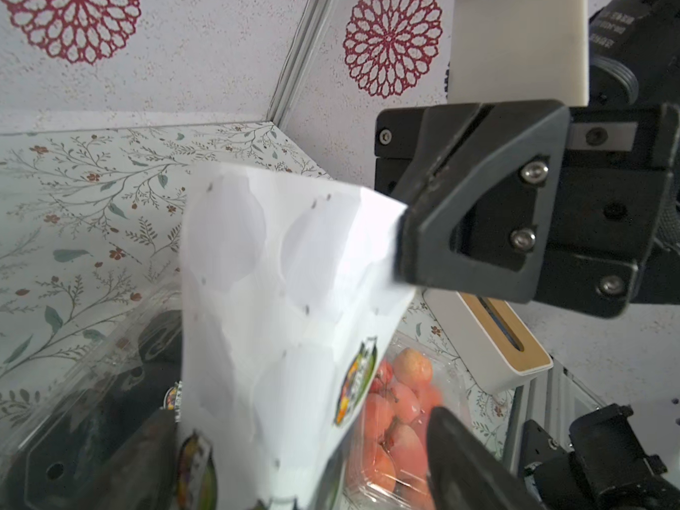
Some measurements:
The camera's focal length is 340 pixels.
Q1. How far forward until the jaws are level with the orange-red box @ 400,421?
A1. 164 mm.

Q2. Does the orange-red box @ 400,421 appear on the left or right relative to the tool tip?
A2. Right.

